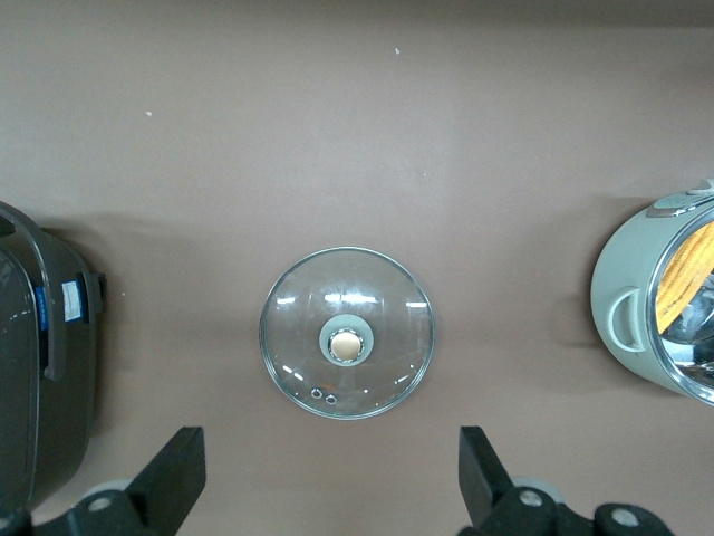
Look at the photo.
Measuring sideways from the corn, which edge of the frame, left or right, could a ruler reach only in the longest distance?
Answer: left
Exchanging the corn with the lid, does the corn travel toward the image's left or right side?
Answer: left
Reading the picture upward from its lower edge, which comes last, the corn or the lid?
Answer: the corn
